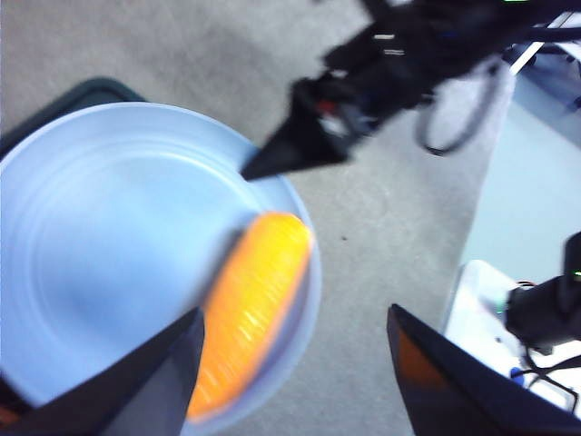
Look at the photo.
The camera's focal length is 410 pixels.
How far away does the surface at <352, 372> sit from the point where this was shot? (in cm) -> 36.0 cm or so.
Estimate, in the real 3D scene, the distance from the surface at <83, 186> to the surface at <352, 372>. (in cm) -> It's about 26.0 cm.
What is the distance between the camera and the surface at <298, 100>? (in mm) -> 287 mm from the camera.
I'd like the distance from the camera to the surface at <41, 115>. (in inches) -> That's 14.1 in.
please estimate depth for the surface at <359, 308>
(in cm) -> It's roughly 39.4 cm from the lens.
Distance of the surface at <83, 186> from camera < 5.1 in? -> Nope
